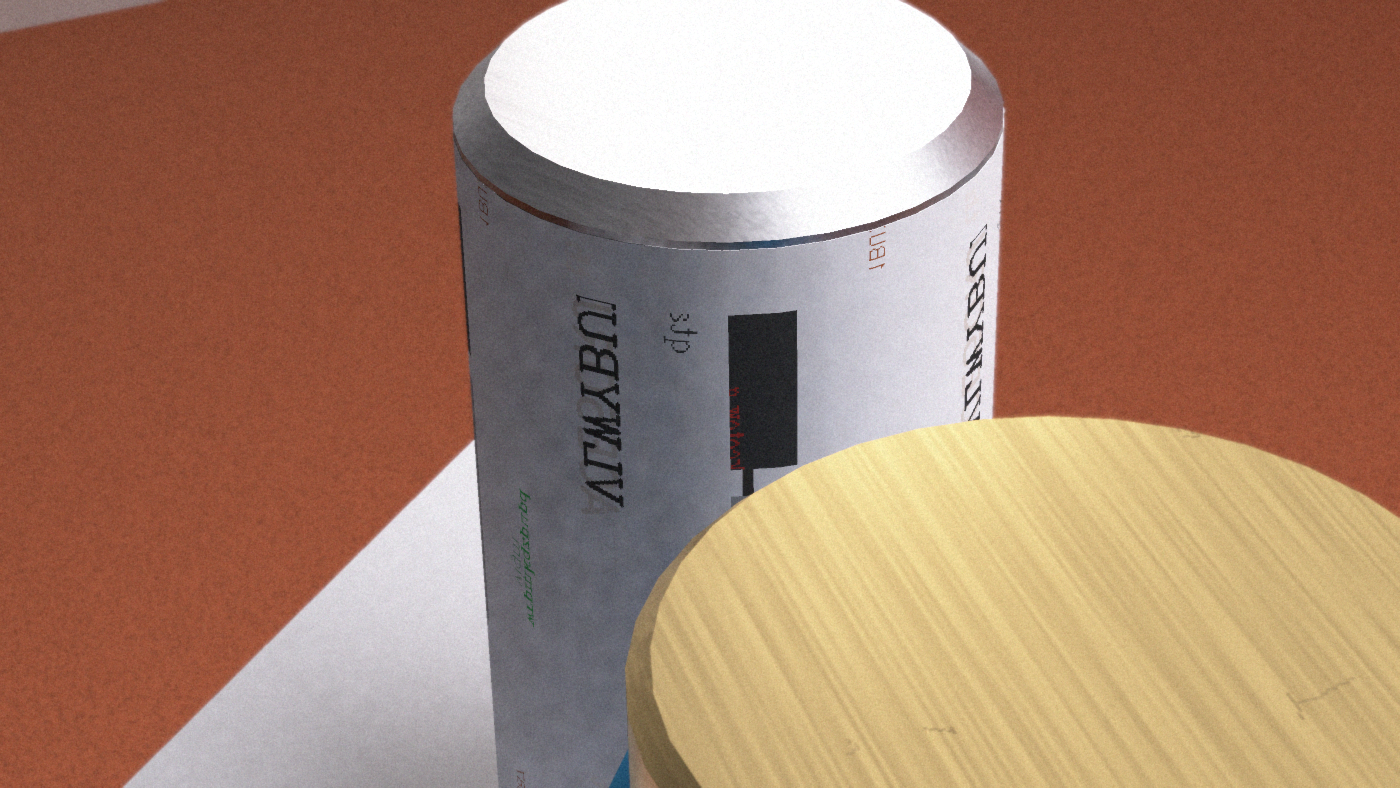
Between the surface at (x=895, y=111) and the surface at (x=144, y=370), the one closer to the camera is the surface at (x=895, y=111).
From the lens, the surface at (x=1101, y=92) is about 3.395 m away.
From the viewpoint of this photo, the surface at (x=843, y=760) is 0.224 m away.
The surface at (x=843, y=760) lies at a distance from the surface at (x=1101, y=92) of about 3.221 m.
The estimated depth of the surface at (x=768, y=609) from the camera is 0.240 m.
